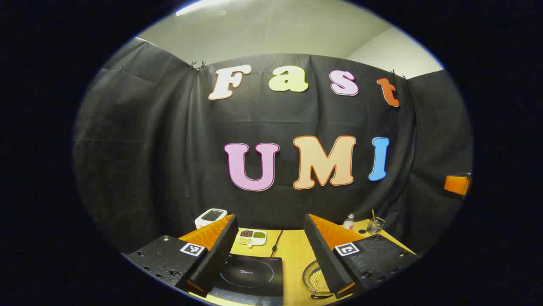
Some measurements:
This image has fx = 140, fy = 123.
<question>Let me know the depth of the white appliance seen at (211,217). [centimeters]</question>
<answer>Depth: 57.9 cm.</answer>
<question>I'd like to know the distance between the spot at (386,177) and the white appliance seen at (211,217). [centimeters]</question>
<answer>Roughly 104.7 cm.</answer>
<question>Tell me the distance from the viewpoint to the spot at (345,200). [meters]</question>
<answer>Close to 0.675 m.</answer>
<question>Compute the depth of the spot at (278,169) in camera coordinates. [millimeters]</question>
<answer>It's about 684 mm away.</answer>
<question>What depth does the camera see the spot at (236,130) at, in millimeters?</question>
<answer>The spot at (236,130) sits about 690 mm away.</answer>
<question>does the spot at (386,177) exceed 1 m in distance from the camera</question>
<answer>No.</answer>
